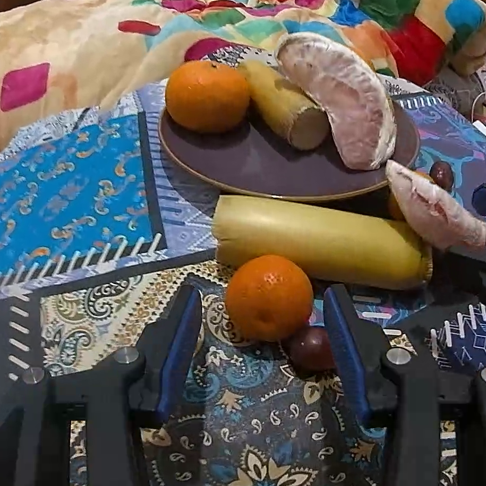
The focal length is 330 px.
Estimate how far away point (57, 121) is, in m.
0.34
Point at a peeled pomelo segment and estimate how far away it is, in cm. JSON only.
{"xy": [343, 102], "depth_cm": 20.3}
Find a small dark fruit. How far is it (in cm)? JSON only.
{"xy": [312, 348], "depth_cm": 12.3}
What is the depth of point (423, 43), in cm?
54.2
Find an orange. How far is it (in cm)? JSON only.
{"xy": [269, 296], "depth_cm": 12.3}
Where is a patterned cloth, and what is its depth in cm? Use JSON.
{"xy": [51, 209], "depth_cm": 18.8}
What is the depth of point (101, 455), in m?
0.04
